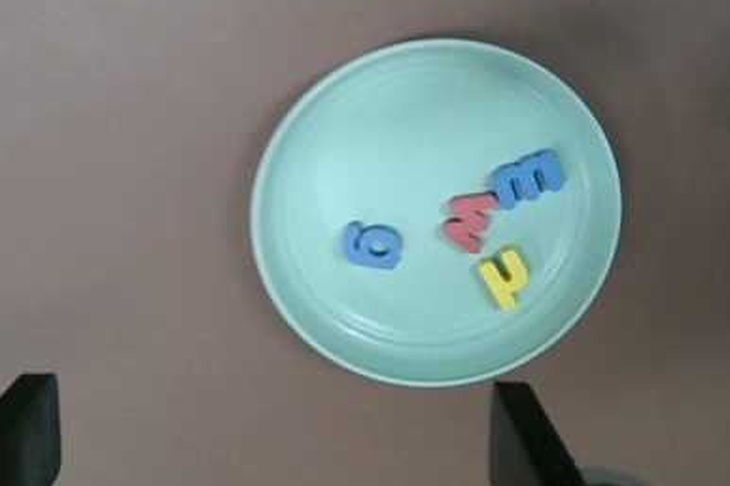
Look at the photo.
the green plate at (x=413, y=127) in-plane end effector correction (cm; count right and down as positive):
6, -5
approach-axis distance from the fingertips to the green plate (cm):
25
